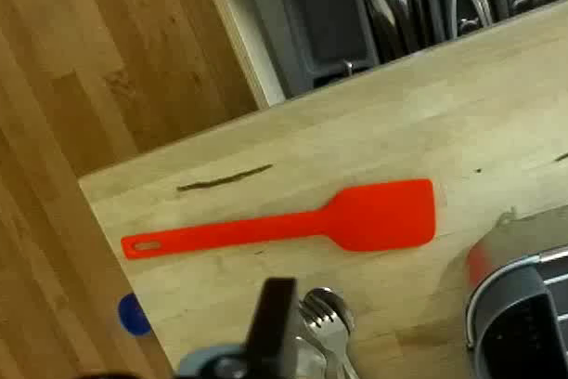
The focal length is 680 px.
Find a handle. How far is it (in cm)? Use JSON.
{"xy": [291, 226], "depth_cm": 54.5}
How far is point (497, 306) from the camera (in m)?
0.39
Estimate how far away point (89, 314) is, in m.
1.67
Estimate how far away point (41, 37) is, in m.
1.45
